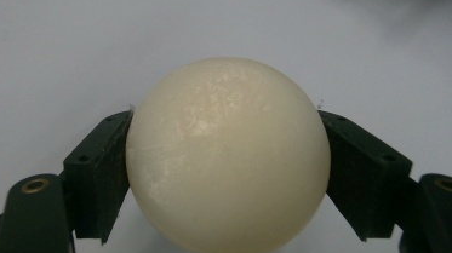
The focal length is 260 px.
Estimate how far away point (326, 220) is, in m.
0.136
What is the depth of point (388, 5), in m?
0.204
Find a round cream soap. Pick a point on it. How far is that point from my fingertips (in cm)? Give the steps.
Where the fingertips would meet: at (217, 130), depth ~ 11.4 cm
Round cream soap: at (228, 155), depth ~ 7.0 cm
Forward = object depth - fingertip depth = 7.0 - 11.4 = -4.4 cm
Right of the fingertips ~ -0.1 cm
Down from the fingertips ~ 0.4 cm
Total distance = sqrt(forward**2 + right**2 + down**2) = sqrt((-4.4)**2 + (-0.1)**2 + 0.4**2) = 4.4 cm
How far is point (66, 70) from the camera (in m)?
0.176
